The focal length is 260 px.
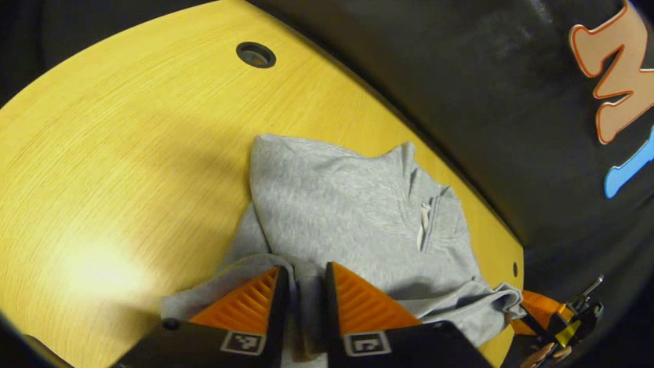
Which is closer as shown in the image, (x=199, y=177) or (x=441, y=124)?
(x=199, y=177)

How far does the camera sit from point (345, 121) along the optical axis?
29.6 cm

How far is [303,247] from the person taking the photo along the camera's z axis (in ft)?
0.526

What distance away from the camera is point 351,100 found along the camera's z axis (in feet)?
1.061

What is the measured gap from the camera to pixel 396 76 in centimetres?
31.7

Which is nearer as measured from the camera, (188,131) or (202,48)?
(188,131)

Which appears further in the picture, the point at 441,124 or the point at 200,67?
the point at 441,124

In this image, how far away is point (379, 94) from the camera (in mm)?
376

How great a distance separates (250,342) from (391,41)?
354 millimetres

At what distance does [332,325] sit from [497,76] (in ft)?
1.223

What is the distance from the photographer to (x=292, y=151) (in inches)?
7.50

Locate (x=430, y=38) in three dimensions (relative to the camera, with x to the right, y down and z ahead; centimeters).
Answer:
(13.6, -20.2, 24.7)

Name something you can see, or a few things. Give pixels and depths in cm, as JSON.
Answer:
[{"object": "grey zip-neck garment", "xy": [350, 212], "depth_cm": 20.4}, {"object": "yellow wooden table", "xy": [122, 148], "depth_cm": 13.5}, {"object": "black cloth wall", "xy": [437, 30], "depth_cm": 23.4}]

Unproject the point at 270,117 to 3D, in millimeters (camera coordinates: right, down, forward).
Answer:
(-54, -73, 230)

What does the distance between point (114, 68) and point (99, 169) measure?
115 millimetres

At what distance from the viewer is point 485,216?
0.459 meters

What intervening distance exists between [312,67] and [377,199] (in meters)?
0.216

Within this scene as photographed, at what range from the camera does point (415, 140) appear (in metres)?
0.381
